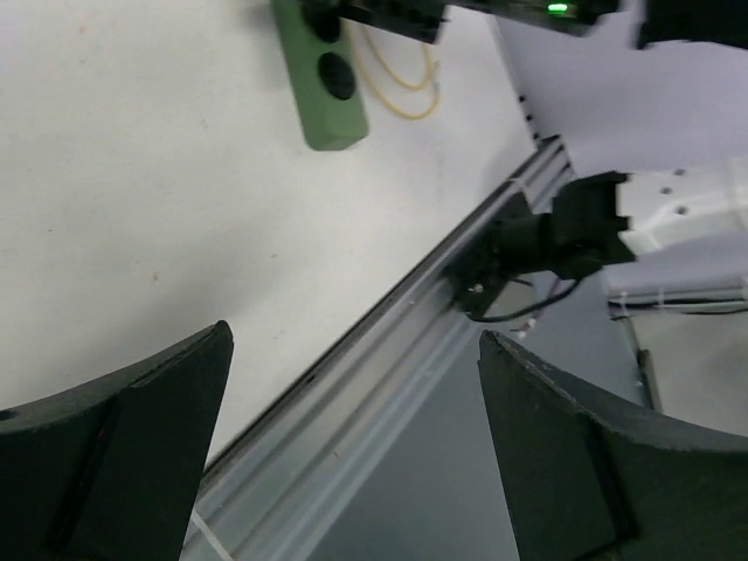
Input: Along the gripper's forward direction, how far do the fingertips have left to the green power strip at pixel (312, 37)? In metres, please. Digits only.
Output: 0.275
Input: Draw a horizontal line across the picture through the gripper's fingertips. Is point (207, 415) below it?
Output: yes
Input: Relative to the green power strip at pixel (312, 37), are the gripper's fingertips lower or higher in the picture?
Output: lower
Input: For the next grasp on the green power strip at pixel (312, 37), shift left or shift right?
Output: left
